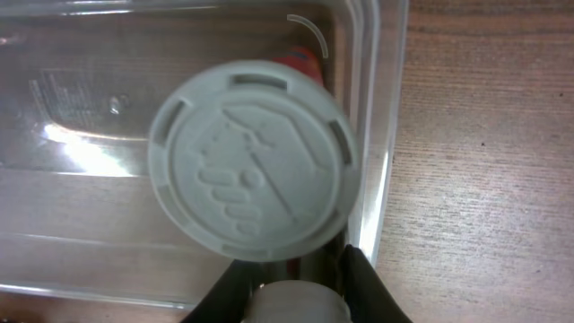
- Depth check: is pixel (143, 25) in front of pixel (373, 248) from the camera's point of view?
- yes
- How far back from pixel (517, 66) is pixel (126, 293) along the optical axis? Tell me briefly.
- Pixel (126, 293) sits deeper in the scene than pixel (517, 66), by 5.0 in.
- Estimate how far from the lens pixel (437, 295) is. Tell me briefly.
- In camera coordinates, pixel (437, 295) has a depth of 9.1 in.
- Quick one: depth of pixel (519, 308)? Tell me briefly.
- Pixel (519, 308) lies at roughly 8.9 in from the camera.
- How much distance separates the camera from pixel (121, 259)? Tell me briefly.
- The distance between the lens and pixel (121, 259) is 10.5 in.
